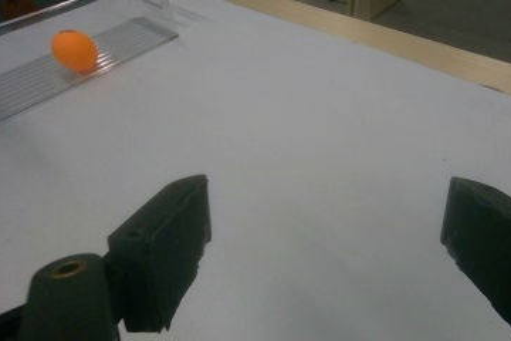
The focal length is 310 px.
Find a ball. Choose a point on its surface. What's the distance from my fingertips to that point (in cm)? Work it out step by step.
Where the fingertips would meet: at (321, 188), depth ≈ 11.2 cm
Ball: at (75, 50), depth ≈ 31.5 cm
Forward = object depth - fingertip depth = 31.5 - 11.2 = 20.3 cm
Right of the fingertips ≈ -23.7 cm
Down from the fingertips ≈ -13.0 cm
Total distance = √(forward² + right² + down²) = √(20.3² + (-23.7)² + (-13.0)²) = 33.8 cm
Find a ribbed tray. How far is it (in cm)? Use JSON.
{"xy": [24, 85], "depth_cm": 32.5}
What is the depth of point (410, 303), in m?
0.17
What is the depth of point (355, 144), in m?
0.26
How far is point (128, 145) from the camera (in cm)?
26.3
